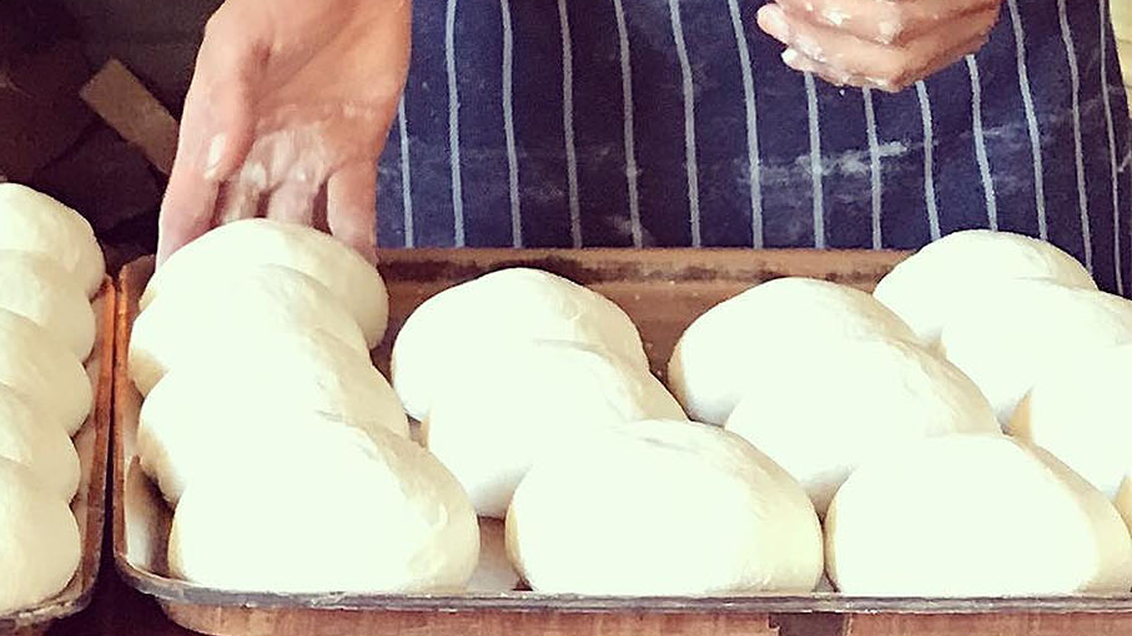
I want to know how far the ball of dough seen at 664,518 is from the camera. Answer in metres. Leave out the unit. 1.171
